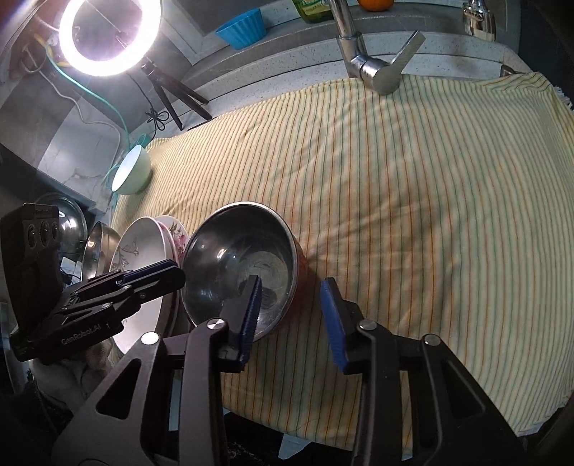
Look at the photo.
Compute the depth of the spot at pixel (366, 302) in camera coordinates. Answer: Around 161 millimeters
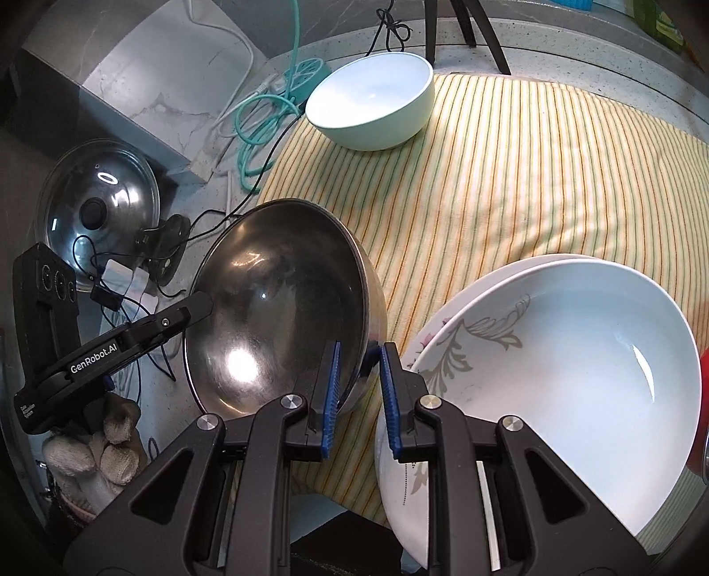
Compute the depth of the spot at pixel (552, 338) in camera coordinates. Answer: Around 112 millimeters
